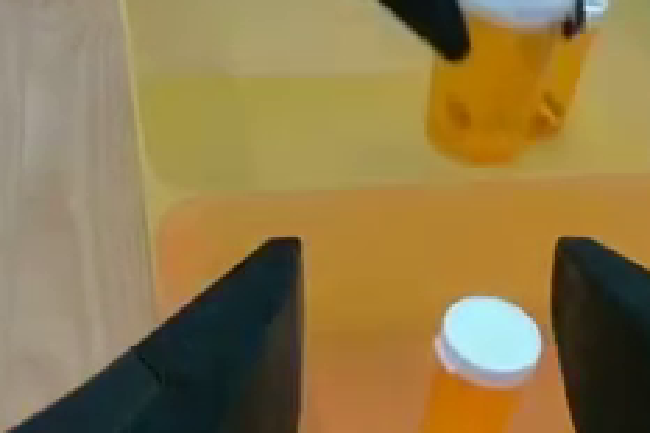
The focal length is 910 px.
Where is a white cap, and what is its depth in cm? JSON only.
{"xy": [486, 347], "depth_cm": 23.3}
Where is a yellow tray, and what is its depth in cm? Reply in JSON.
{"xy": [274, 65], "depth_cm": 44.7}
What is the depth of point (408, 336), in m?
0.313
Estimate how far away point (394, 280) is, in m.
0.295
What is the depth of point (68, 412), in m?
0.064
